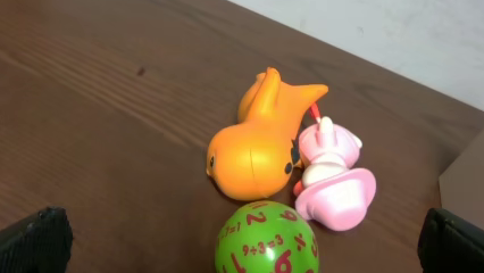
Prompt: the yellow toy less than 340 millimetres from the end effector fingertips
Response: yep

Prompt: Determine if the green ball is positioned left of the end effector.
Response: nope

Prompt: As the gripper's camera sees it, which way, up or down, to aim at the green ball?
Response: down

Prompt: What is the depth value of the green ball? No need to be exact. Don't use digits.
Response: two hundred eleven millimetres

